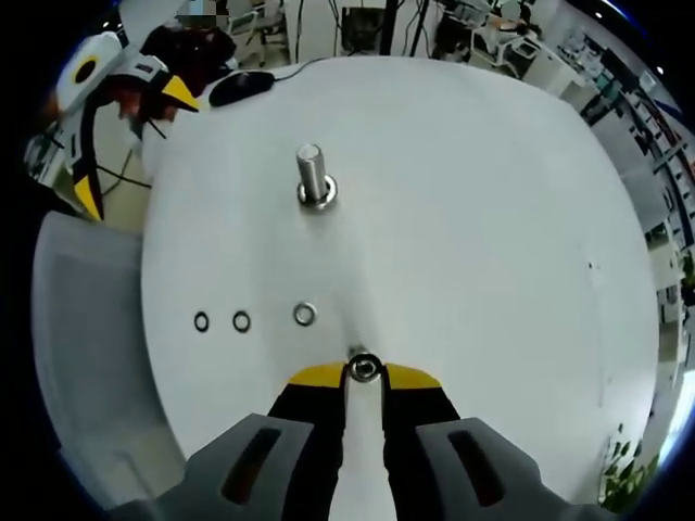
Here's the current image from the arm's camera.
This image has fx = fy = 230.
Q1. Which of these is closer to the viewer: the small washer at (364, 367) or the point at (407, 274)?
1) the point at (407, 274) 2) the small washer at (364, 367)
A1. 2

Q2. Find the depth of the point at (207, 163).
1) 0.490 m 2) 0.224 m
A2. 2

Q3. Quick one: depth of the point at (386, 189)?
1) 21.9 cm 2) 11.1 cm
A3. 1

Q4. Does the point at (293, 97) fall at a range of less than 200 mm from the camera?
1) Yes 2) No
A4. 2

